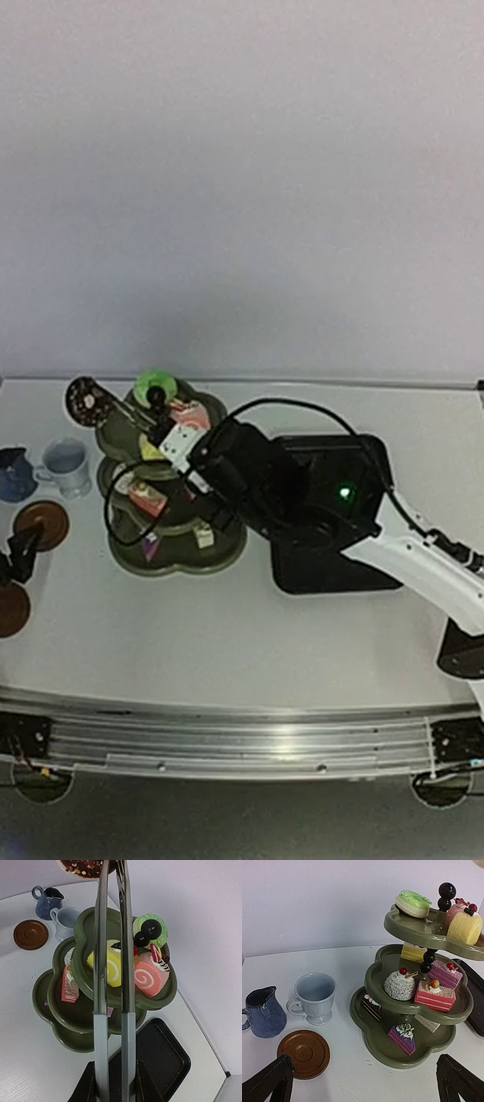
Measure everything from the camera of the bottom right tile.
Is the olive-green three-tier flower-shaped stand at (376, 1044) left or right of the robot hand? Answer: right
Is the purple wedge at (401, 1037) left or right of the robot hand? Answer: right
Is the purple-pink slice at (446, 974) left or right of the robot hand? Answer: right
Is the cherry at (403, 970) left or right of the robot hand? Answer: right
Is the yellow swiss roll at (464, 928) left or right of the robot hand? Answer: right
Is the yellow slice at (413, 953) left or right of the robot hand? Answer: right
